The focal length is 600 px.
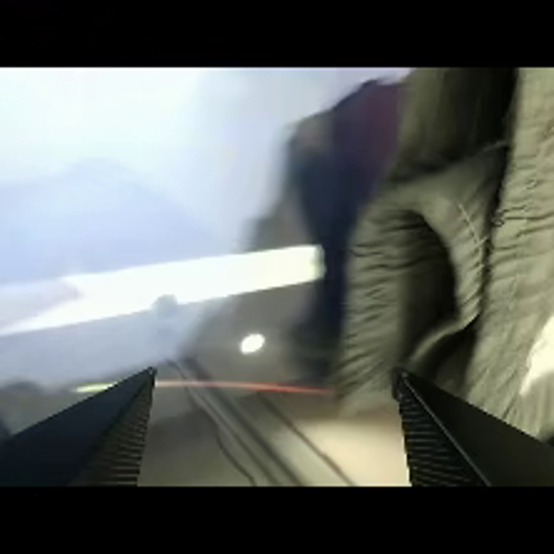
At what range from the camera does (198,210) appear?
0.20 metres

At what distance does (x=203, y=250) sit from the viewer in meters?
0.21

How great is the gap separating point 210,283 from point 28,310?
0.06 m

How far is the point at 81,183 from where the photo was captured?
178mm

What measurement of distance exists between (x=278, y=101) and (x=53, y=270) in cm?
9.2

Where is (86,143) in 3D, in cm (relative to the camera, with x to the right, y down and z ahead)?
(-5.6, -3.9, 17.4)

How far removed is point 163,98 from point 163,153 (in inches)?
0.66

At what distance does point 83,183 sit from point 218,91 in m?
0.05

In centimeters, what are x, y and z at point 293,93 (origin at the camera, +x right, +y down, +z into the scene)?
(0.5, -6.2, 20.4)

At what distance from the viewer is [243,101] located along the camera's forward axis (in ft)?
0.64

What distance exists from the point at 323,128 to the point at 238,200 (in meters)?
0.04

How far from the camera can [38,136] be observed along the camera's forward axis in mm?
166

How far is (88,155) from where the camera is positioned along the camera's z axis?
0.577 feet

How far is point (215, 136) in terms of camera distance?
195mm

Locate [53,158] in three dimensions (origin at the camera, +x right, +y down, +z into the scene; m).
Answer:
(-0.064, -0.034, 0.171)

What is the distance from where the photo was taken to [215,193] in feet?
0.67

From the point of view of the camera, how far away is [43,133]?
0.17 meters
